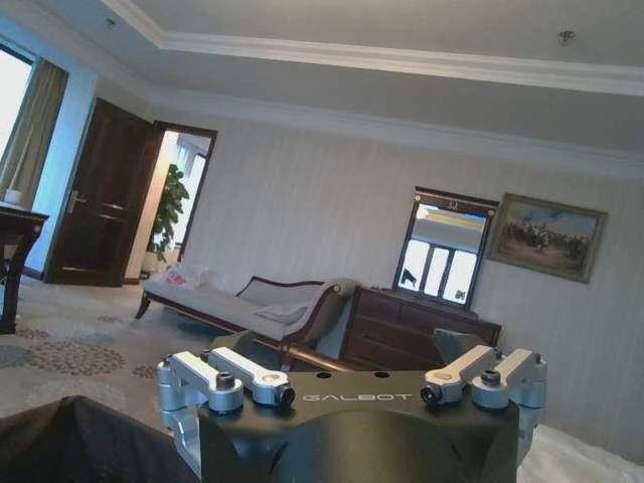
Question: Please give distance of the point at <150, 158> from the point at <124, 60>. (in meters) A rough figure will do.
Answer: 1.1 meters

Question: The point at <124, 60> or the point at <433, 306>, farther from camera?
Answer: the point at <124, 60>

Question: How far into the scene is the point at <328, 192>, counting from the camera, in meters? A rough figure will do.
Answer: 4.1 meters

